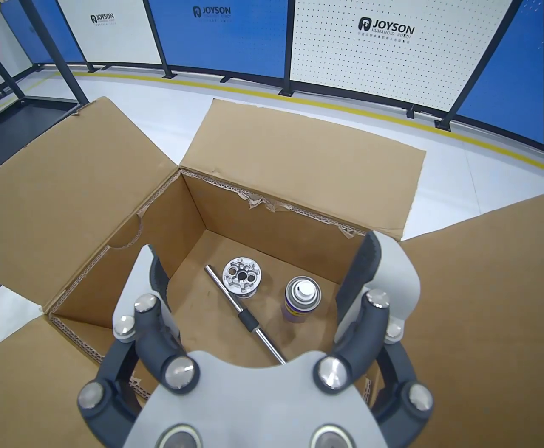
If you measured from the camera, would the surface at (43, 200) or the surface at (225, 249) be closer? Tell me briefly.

That's the surface at (43, 200).

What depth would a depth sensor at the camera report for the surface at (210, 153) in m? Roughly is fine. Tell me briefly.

Around 0.28 m.

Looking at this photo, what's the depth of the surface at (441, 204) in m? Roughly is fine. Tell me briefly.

About 1.27 m.

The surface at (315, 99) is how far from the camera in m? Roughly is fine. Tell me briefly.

1.97 m.

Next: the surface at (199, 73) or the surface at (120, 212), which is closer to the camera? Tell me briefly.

Going with the surface at (120, 212).

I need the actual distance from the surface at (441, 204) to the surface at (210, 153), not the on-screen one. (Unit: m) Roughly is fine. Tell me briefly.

It comes to 1.55 m.

